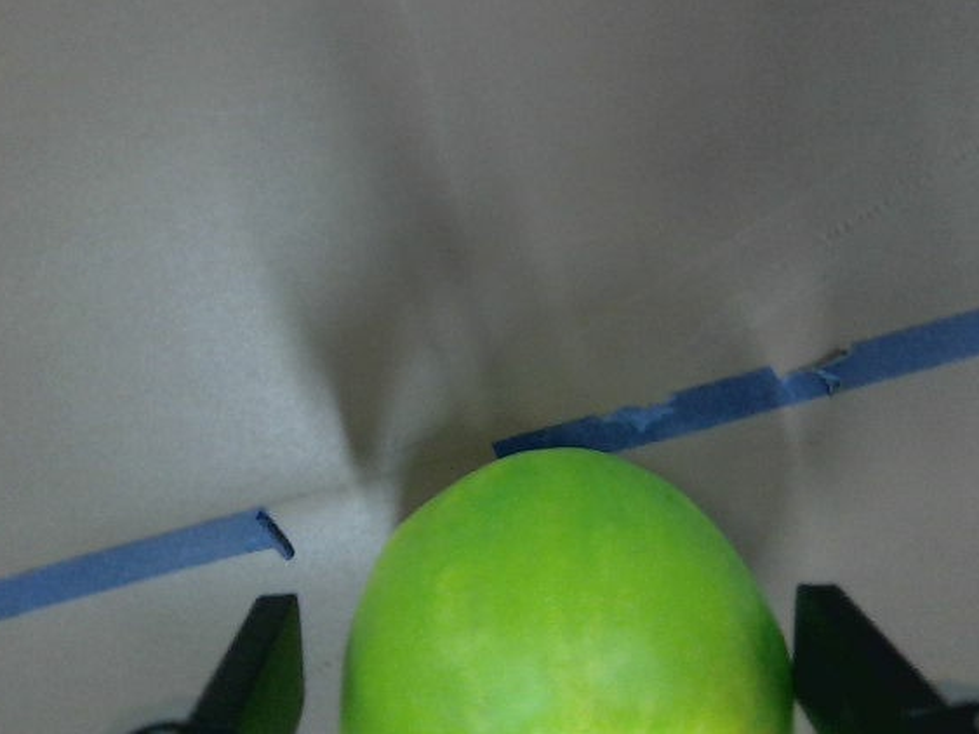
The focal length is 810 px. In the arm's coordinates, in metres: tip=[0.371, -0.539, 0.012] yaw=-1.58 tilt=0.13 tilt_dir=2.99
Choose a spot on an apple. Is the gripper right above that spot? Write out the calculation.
Apple: at (560, 595)
Where the gripper would land: (537, 561)
Offset right in the image ≈ 0.002 m
Offset up in the image ≈ 0.022 m (as if seen from straight overhead; perspective puts the point's pixel below the landing spot)
Image right, in the arm's axes = (cos(yaw), sin(yaw)) = (cos(-1.58), sin(-1.58)) = (-0.009, -1.000)
Image up, in the arm's axes = (-sin(yaw), cos(yaw)) = (1.000, -0.009)
Move = offset right · image right + offset up · image up = 0.002 · (-0.009, -1.000) + 0.022 · (1.000, -0.009) = (0.022, -0.002) m
Goal = tip + move = (0.371, -0.539) + (0.022, -0.002) = (0.393, -0.541) m
Distance to move = √(0.022² + (-0.002)²) = 0.022 m
Lined up (within 0.02 m)? 0.022 ≥ 0.02, so no
